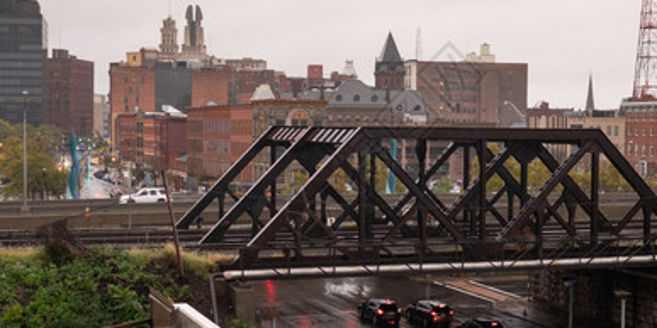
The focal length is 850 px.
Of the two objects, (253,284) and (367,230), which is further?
(253,284)

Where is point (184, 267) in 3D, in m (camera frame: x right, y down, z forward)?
(-5.35, 3.85, 32.17)

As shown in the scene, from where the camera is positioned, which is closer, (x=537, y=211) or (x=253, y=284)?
(x=537, y=211)

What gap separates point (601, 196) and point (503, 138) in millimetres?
49114

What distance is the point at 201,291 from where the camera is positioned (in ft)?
103

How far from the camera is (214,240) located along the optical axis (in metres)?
30.8

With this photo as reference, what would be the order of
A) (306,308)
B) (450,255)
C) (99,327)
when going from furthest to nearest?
(306,308) → (450,255) → (99,327)

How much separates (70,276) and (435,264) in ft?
43.2

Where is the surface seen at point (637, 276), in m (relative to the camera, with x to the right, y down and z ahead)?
(15.03, 5.46, 40.56)

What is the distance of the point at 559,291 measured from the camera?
153 feet

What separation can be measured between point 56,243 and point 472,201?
16623mm

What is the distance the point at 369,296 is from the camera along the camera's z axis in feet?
167

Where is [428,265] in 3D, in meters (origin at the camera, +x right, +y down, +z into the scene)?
(3.76, 3.82, 31.73)

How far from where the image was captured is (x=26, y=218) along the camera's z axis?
49.7 m

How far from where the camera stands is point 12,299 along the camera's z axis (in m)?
28.7

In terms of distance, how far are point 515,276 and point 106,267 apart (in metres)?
33.1

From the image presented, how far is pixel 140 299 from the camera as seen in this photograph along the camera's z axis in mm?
29874

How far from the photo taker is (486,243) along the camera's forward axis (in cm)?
3131

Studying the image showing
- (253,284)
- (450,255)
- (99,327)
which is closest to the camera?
(99,327)

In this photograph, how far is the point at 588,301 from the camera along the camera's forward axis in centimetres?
4433

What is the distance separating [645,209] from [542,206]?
19.1 ft

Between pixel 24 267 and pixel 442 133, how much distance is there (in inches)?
609

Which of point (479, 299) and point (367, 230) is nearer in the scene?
point (367, 230)
